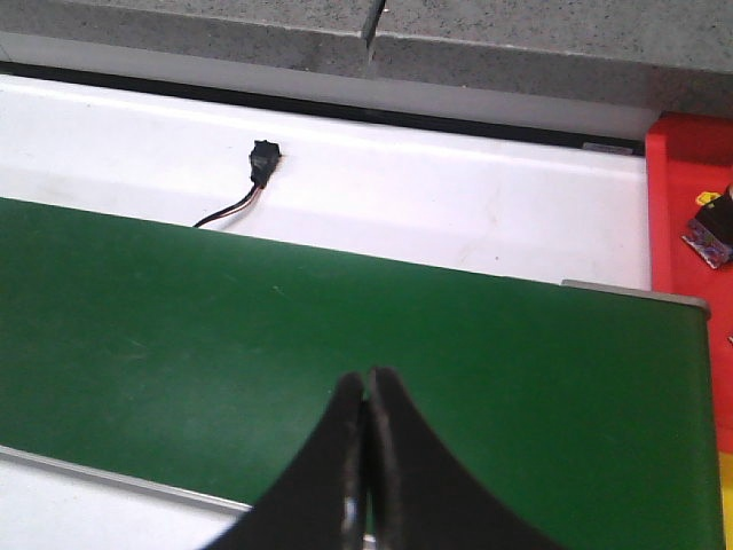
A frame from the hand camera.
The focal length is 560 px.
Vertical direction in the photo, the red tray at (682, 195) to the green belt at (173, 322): down.
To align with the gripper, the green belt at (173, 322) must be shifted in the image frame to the right.
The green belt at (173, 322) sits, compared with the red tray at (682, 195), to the left in the photo.
